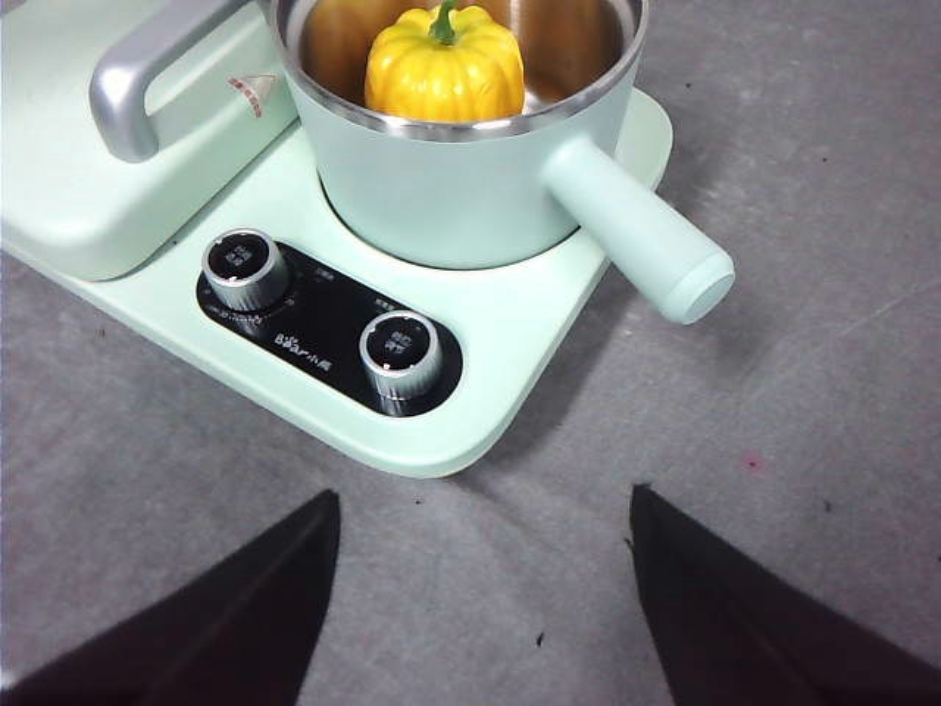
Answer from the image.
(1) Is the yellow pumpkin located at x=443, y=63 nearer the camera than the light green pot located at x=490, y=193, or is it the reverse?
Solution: light green pot
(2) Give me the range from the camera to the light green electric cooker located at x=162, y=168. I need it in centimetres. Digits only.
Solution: 30.6
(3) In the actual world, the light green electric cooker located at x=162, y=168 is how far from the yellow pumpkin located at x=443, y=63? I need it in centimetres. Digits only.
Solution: 13.8
